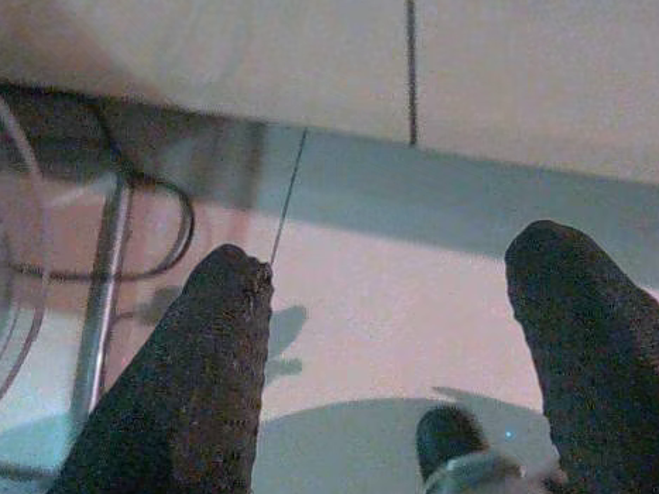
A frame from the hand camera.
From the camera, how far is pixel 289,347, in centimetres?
Estimated at 67.0 centimetres.
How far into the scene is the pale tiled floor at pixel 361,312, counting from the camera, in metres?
It's 0.662 metres away.
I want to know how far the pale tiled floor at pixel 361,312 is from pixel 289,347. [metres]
Close to 0.094 metres.
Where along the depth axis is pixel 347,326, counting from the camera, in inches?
Depth: 26.1 inches.
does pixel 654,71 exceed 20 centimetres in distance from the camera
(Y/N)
Y
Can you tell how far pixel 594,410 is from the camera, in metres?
0.072 metres.
